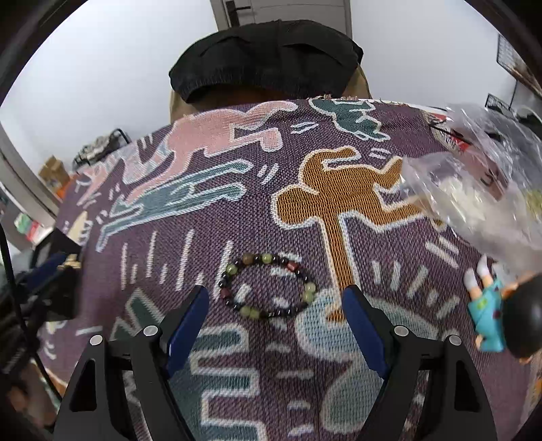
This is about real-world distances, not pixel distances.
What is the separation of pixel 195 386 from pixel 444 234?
0.842ft

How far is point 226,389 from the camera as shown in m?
0.12

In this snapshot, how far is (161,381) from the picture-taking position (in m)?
0.05

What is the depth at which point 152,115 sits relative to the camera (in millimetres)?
1266

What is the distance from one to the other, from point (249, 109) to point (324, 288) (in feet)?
0.89

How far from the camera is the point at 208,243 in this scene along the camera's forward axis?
18.8 cm

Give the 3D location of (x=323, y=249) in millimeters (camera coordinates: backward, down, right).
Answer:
(-167, 13, 40)

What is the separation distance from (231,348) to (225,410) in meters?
0.05

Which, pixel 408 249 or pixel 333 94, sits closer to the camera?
pixel 408 249

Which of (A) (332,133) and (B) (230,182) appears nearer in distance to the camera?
(B) (230,182)

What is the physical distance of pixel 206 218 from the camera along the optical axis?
0.20 metres

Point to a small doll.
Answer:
[491, 315]

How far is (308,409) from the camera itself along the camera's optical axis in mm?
105

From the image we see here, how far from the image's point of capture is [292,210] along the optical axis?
0.19m

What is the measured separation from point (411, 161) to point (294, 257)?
5.78 inches

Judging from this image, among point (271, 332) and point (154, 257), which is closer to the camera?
point (271, 332)

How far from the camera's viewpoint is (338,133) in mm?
243

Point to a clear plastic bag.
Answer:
(474, 190)

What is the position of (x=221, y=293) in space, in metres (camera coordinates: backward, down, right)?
(-0.154, 0.047, -0.041)
